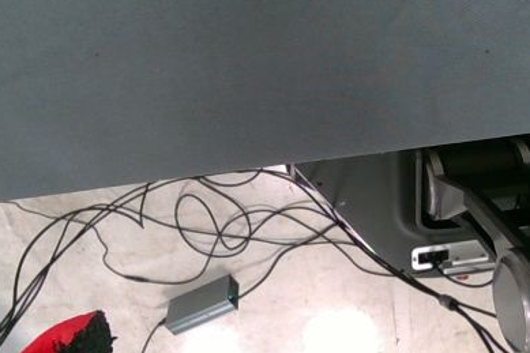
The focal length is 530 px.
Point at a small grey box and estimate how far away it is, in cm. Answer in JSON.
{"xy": [213, 300], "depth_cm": 138.4}
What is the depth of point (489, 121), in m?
0.234
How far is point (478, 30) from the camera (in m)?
0.210
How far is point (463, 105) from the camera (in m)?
0.228
